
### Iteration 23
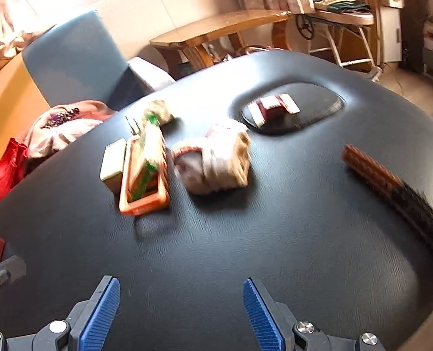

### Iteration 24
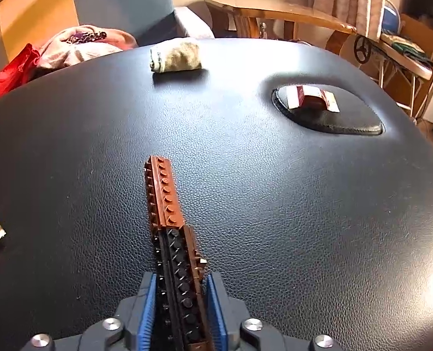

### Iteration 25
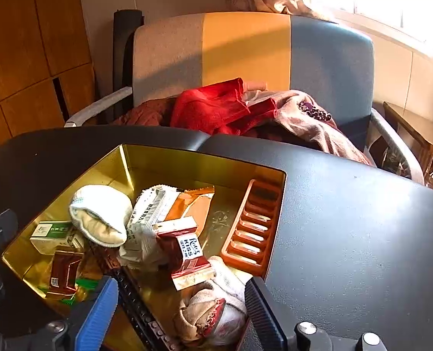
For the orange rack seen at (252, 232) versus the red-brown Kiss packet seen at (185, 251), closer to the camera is the red-brown Kiss packet.
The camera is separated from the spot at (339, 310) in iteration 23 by 12.8 cm.
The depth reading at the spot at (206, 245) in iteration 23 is 19.5 cm.
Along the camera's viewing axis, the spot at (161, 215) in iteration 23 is 23.4 cm out.
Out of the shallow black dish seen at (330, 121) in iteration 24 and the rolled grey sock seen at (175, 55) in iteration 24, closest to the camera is the shallow black dish.
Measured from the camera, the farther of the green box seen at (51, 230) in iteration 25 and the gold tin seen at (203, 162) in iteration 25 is the gold tin.
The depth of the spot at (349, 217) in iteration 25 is 32.3 cm.
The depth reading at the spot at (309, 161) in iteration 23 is 23.6 cm.
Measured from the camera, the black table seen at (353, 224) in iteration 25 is 31.0 cm away.
